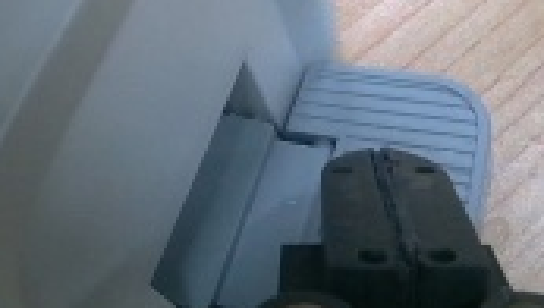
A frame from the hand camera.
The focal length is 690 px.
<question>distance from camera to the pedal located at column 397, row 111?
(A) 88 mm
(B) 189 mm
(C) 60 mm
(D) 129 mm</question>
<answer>D</answer>
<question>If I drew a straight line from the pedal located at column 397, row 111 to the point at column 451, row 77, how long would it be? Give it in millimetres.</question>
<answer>23 mm.</answer>
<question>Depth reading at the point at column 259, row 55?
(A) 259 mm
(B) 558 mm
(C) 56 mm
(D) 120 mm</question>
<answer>D</answer>
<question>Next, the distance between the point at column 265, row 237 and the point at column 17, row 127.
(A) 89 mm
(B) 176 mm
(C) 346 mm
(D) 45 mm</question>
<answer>D</answer>
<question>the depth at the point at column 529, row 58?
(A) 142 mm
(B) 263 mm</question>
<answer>A</answer>
